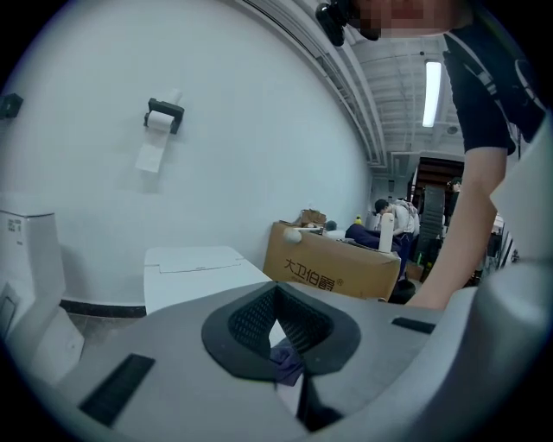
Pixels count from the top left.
Relative to the camera, the spot at (392, 181) sits at a depth of 333.8 cm.
Relative to the camera, the spot at (348, 142) sits at a depth of 177.8 cm.
Relative to the camera, the spot at (327, 125) sits at a depth of 128.8 cm.
Relative to the camera, the spot at (212, 245) sits at a depth of 67.1 cm.
Relative to the camera, the spot at (257, 252) sits at a depth of 89.9 cm.
Relative to the camera, the spot at (274, 99) sits at a depth of 74.5 cm.
